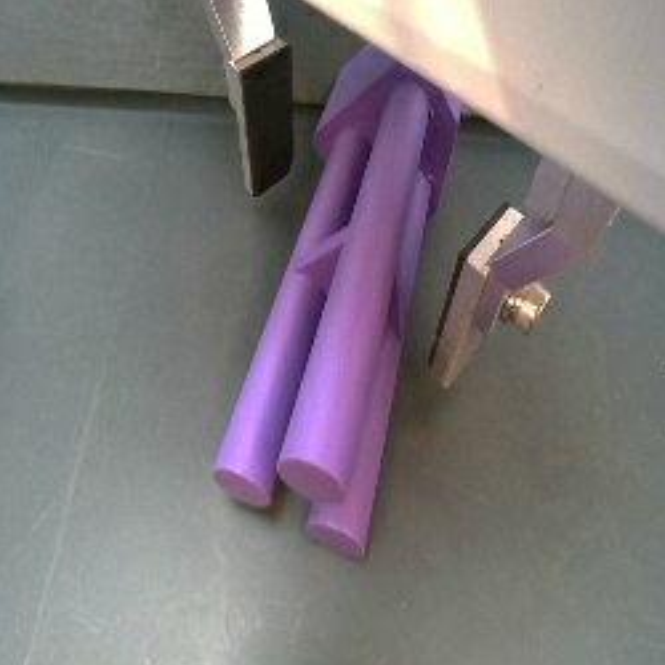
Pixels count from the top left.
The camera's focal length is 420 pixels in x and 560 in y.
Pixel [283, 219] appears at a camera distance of 17.4 centimeters.
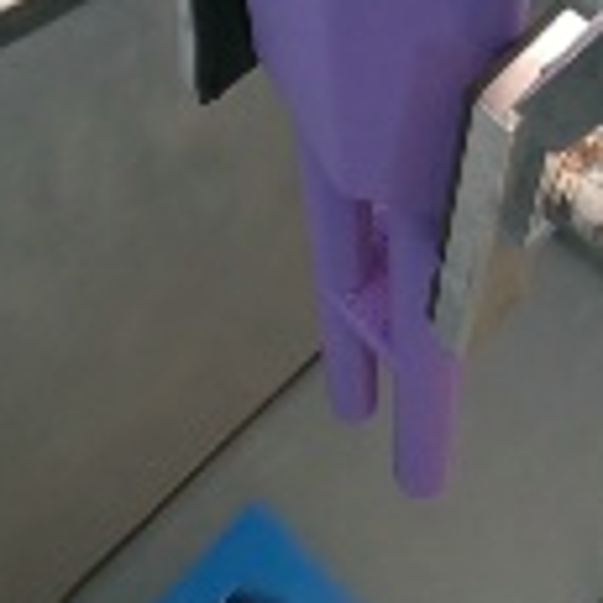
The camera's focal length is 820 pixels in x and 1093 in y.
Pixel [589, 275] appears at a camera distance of 62.1 centimeters.
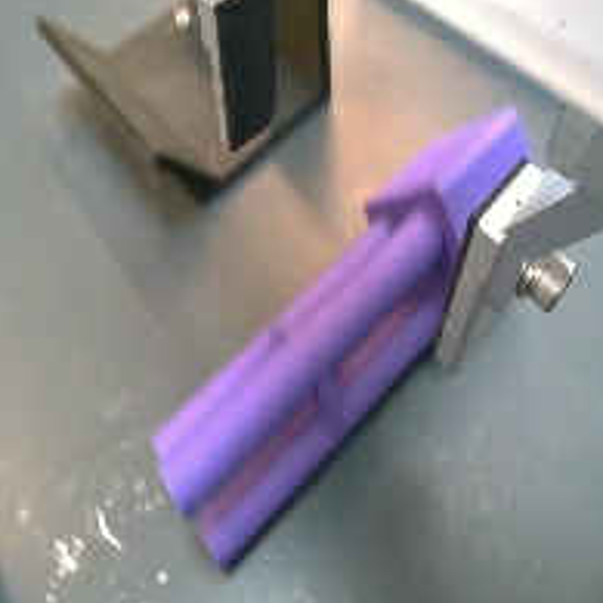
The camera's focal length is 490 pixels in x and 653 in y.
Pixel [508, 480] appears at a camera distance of 17.0 centimeters.
